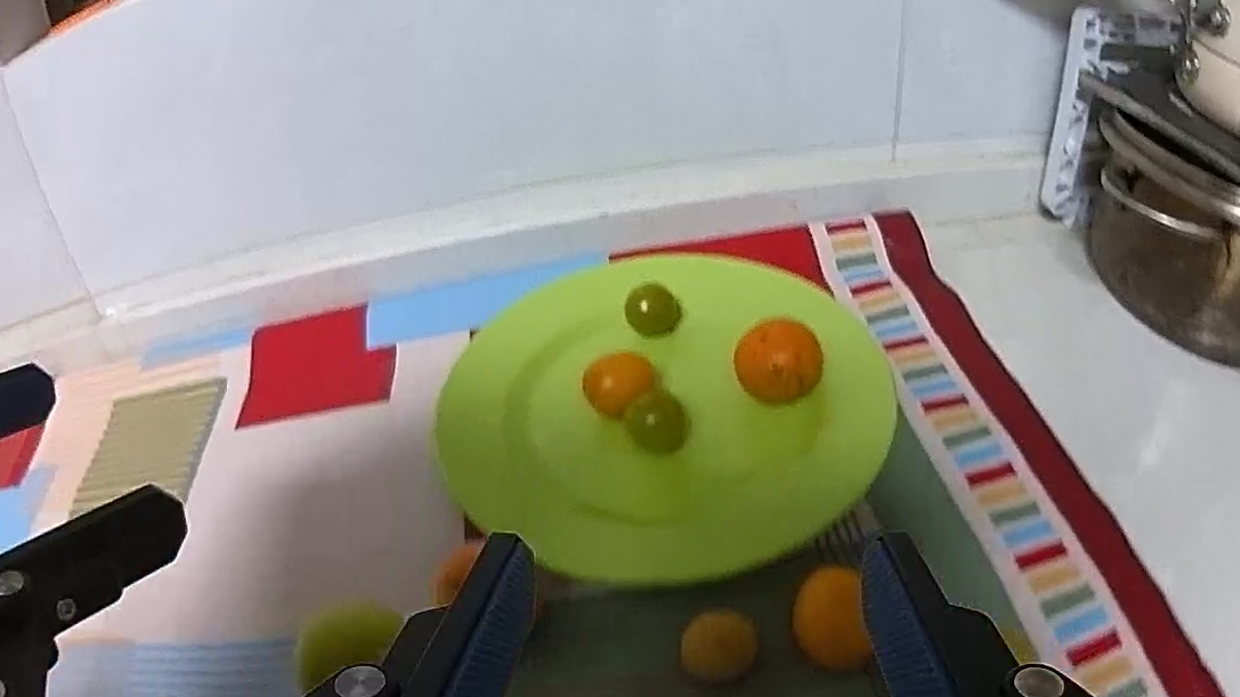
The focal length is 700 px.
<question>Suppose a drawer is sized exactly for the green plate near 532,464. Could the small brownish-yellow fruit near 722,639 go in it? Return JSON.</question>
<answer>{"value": "yes"}</answer>
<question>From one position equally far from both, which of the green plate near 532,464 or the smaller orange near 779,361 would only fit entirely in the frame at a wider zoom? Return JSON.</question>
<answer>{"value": "the green plate"}</answer>
